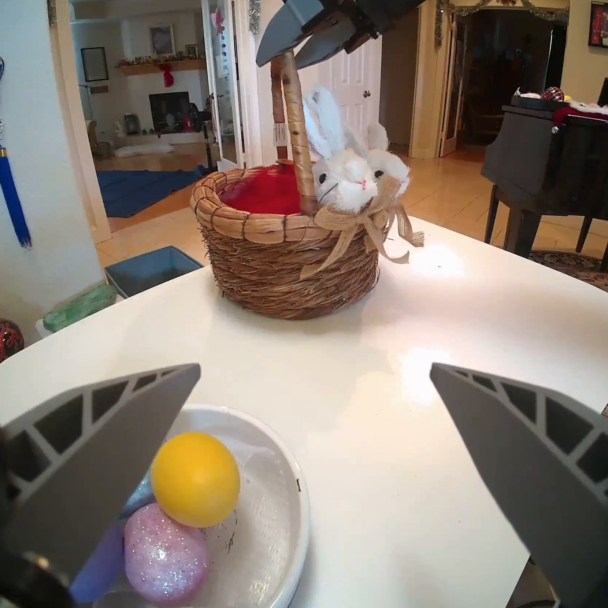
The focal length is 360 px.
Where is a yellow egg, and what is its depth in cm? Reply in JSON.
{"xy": [195, 476], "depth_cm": 15.0}
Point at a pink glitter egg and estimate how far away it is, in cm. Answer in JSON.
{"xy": [166, 552], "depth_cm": 13.9}
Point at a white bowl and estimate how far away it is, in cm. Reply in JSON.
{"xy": [257, 549], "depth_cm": 17.7}
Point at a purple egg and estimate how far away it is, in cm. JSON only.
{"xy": [104, 562], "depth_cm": 12.4}
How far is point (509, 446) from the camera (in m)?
0.071
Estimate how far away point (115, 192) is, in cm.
367.3
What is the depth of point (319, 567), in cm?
17.8
